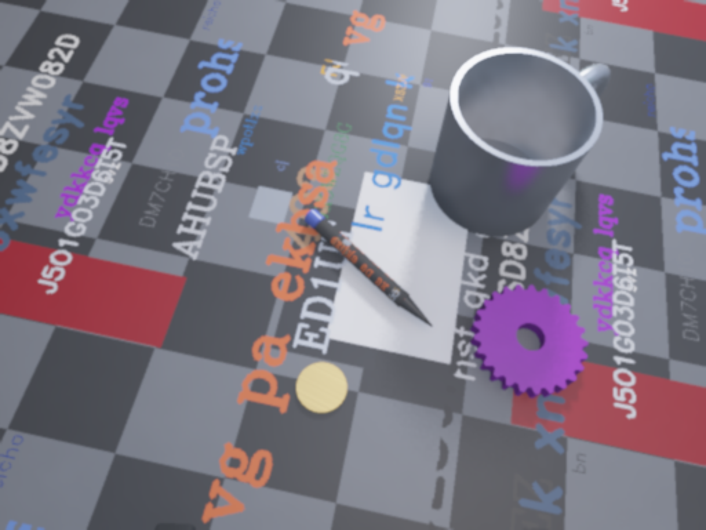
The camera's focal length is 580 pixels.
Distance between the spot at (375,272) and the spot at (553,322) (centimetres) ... 9.9
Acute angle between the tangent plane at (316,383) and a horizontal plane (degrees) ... 0
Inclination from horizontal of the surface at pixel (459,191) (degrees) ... 88
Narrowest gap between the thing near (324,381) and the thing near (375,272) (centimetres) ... 4.7
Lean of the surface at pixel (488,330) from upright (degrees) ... 90
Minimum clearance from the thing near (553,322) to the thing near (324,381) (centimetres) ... 6.9
